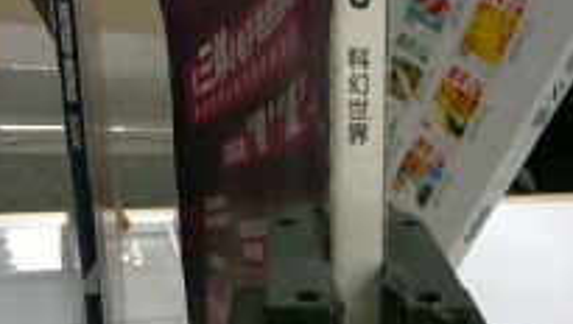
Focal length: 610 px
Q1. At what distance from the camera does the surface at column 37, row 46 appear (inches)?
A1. ~85.2 in.

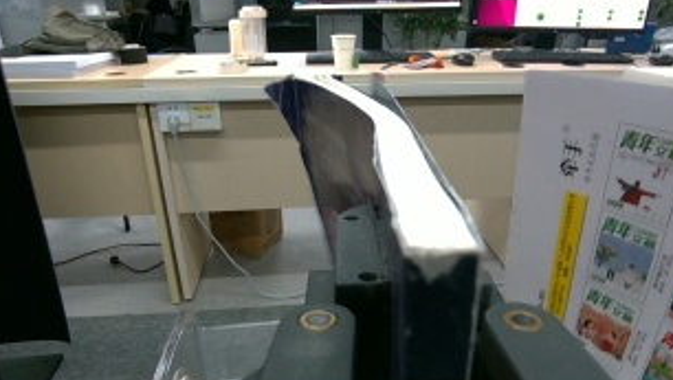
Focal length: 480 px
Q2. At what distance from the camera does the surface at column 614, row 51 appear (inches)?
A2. ~66.3 in.

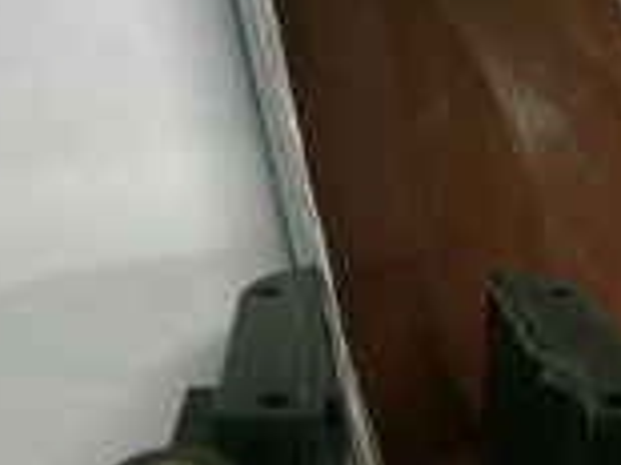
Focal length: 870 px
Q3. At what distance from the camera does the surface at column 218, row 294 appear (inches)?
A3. ~4.0 in.

